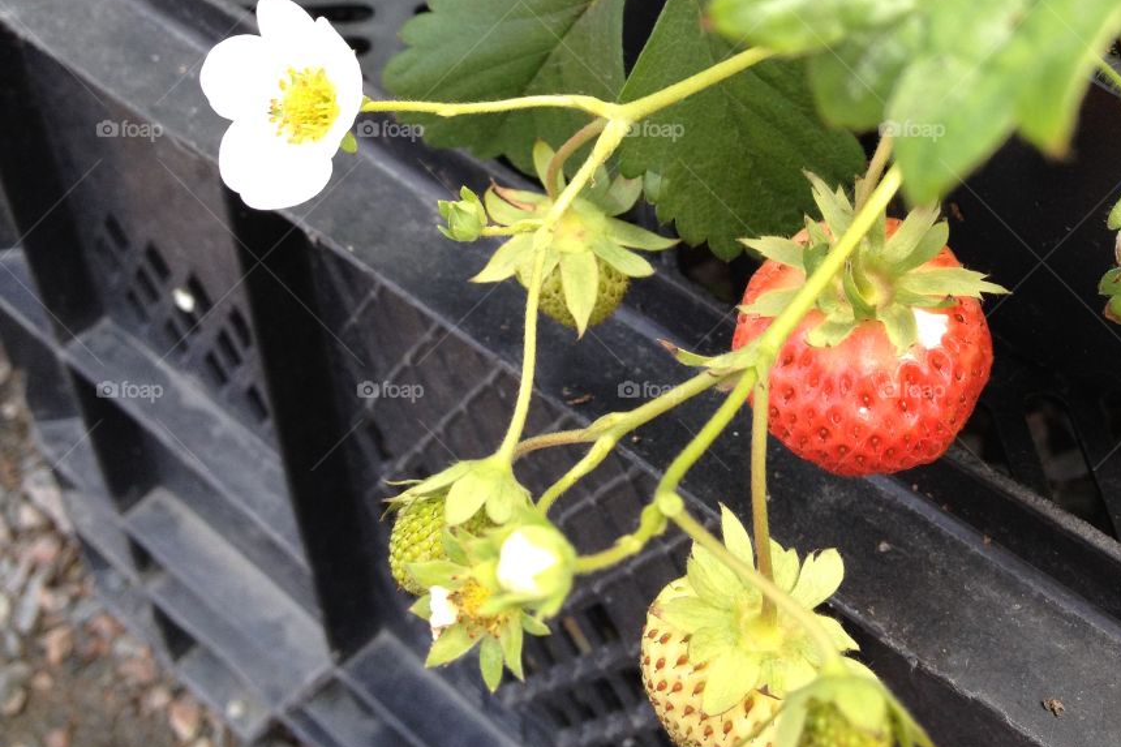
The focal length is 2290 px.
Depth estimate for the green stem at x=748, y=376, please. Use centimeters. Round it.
27
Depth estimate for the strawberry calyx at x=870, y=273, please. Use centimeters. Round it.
31
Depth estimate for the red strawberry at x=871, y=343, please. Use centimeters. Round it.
31
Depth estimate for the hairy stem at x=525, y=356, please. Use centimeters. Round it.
29
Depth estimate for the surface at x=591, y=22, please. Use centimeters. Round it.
35
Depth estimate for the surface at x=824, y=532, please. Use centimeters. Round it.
33
